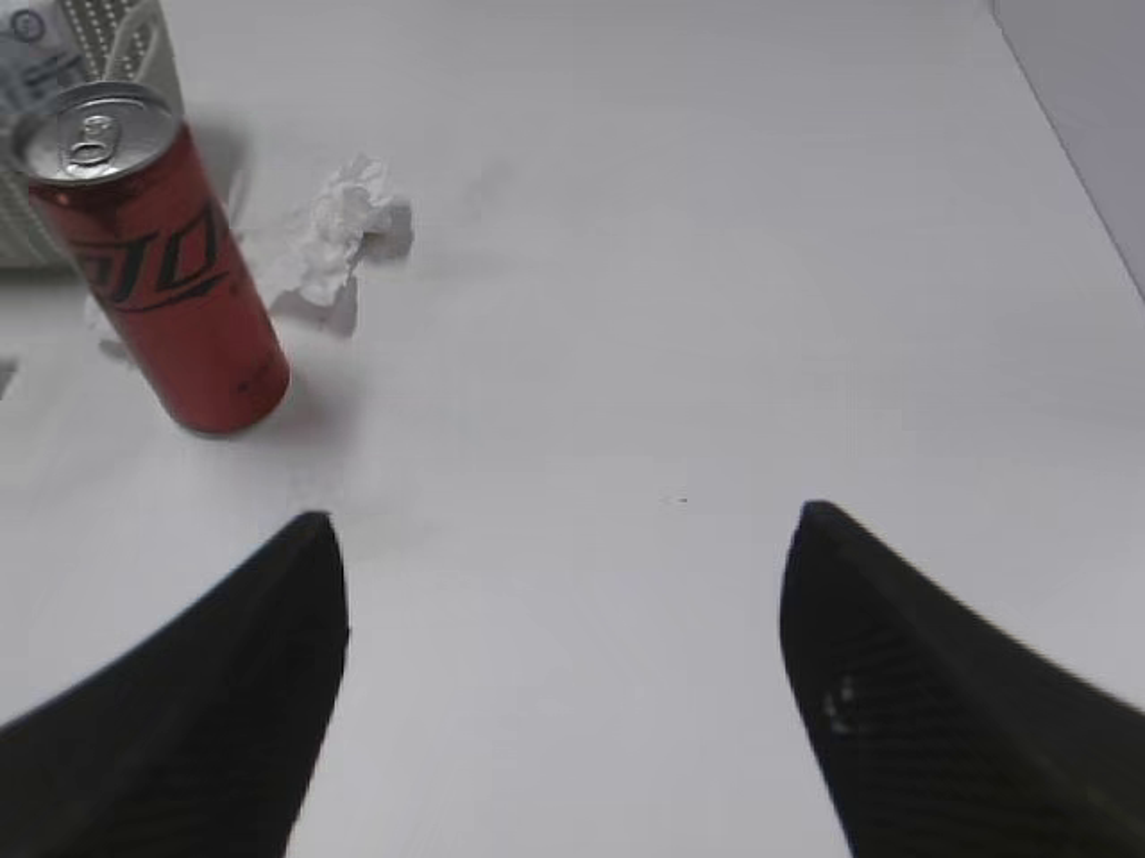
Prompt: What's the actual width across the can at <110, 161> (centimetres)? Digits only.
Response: 5.2

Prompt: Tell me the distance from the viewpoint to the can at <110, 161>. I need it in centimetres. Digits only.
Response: 27.7

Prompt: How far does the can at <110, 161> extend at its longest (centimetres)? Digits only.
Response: 14.2

